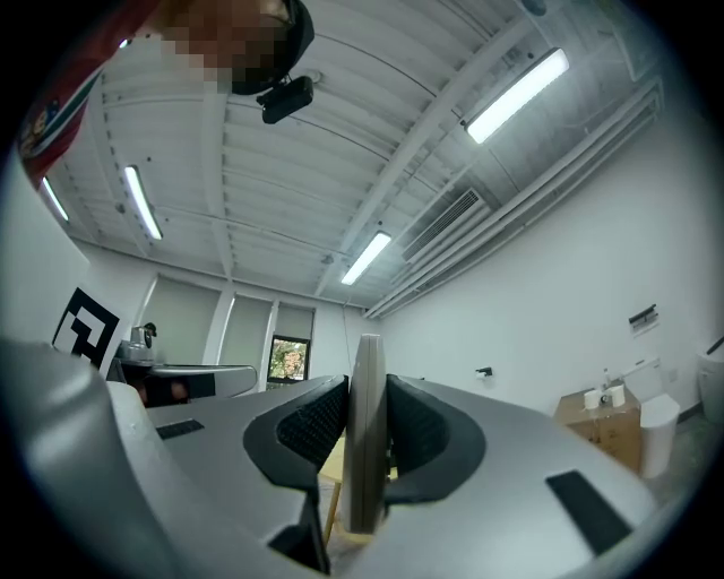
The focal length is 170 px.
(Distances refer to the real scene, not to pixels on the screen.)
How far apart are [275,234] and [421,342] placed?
119.76 inches

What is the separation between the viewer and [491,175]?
1.57 m

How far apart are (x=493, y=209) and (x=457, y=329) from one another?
6.216 feet

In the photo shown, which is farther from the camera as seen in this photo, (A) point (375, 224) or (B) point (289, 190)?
(A) point (375, 224)

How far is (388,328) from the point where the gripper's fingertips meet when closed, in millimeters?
4130

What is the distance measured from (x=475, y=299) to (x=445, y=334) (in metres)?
0.77

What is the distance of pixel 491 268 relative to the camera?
7.098ft

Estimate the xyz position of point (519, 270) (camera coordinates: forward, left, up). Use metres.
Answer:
(1.780, -2.002, 0.265)

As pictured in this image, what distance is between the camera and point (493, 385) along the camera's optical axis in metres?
1.75

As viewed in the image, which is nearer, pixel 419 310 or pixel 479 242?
pixel 479 242

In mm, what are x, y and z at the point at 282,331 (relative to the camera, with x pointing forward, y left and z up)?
(3495, 1854, -903)

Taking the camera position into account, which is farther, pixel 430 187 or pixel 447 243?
pixel 447 243

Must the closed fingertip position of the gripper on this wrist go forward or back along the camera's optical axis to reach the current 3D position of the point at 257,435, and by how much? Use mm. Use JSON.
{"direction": "back", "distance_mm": 57}

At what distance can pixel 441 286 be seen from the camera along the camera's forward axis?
9.673 feet

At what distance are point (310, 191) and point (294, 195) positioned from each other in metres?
0.21

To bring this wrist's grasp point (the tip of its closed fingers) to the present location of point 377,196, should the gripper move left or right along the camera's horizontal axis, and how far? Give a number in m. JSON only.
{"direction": "right", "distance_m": 0.127}

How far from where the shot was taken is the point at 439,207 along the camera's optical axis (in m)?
2.06

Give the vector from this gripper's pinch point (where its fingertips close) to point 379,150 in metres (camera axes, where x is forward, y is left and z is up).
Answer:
(1.370, -0.144, 1.507)

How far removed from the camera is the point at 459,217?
6.108 ft

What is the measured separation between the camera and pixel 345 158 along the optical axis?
1.55 meters

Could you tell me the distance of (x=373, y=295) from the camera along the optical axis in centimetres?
420.1

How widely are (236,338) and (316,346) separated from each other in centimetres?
167.6

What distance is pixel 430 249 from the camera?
2492 millimetres

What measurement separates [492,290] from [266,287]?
428.8cm

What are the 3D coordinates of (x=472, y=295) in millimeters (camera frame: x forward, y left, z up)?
(2375, -1623, -71)
